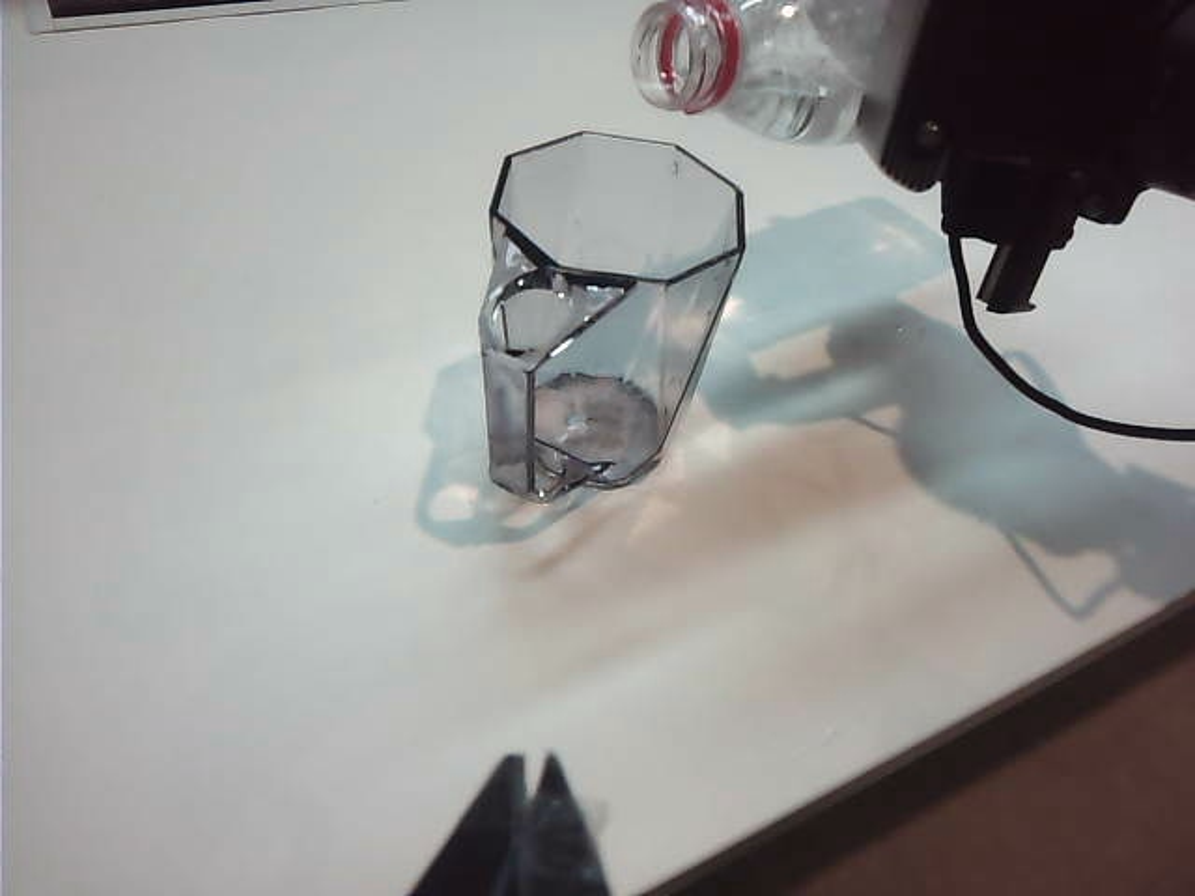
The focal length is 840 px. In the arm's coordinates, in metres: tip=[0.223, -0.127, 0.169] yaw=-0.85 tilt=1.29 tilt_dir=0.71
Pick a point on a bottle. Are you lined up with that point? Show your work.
Bottle: at (773, 64)
Spot straight below the gripper: below the image
Gap right in the image ≈ 0.057 m
Gap up in the image ≈ 0.250 m
Image right, in the arm's axes = (cos(yaw), sin(yaw)) = (cos(-0.85), sin(-0.85)) = (0.660, -0.751)
Image up, in the arm's axes = (-sin(yaw), cos(yaw)) = (0.751, 0.660)
Move = gap right · image right + gap up · image up = 0.057 · (0.660, -0.751) + 0.250 · (0.751, 0.660) = (0.225, 0.122) m
New position = tip + move = (0.223, -0.127) + (0.225, 0.122) = (0.448, -0.005) m
Distance to move = √(0.225² + 0.122²) = 0.256 m
Lined up (within 0.02 m)? 0.256 ≥ 0.02, so no
